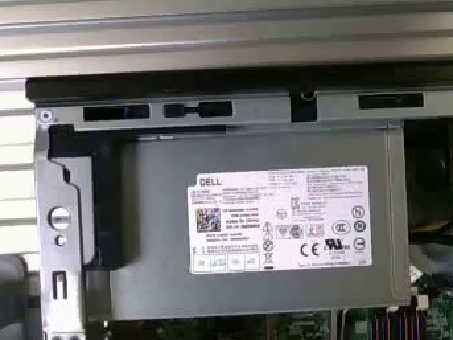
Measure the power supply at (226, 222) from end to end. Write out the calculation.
Physical span ≈ 12.2 cm
Opposite edges: (121, 228), (406, 213)
Span in the image = √((406 − 121)² + (228 − 213)²) = 285 px
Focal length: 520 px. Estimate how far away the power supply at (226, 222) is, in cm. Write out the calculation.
Depth = focal length × physical span / span in the image = 520 × 12.2 / 285 = 22.3 cm
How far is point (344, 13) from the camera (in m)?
0.368
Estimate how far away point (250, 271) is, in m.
0.223
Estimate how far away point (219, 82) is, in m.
0.211
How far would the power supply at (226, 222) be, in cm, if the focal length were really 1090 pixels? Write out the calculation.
Depth = focal length × physical span / span in the image = 1090 × 12.2 / 285 = 46.7 cm
